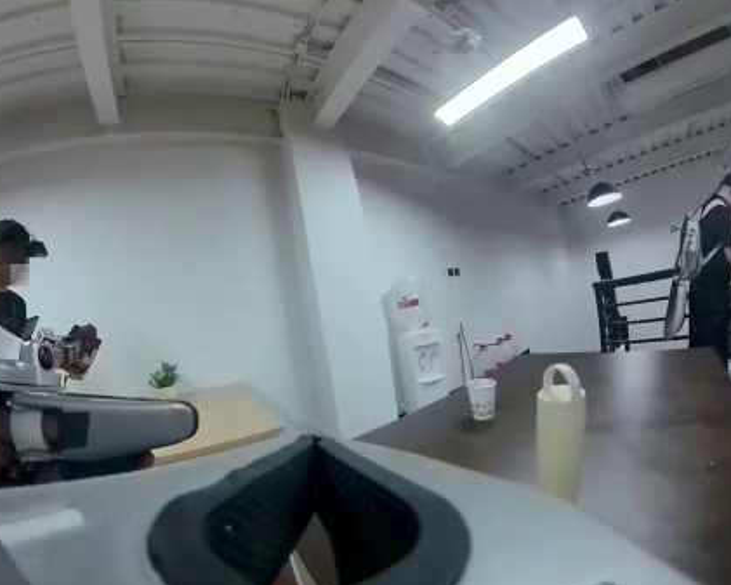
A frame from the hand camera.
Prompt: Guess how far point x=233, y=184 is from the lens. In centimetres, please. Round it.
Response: About 169 cm.

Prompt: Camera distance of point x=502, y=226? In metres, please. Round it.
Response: About 3.68 m.

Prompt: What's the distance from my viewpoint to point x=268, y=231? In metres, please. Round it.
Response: About 1.79 m.

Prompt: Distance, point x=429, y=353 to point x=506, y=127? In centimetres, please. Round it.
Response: About 240 cm.

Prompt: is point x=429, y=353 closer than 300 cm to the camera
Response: Yes.

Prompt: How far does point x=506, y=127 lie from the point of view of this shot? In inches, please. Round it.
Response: About 95 in.

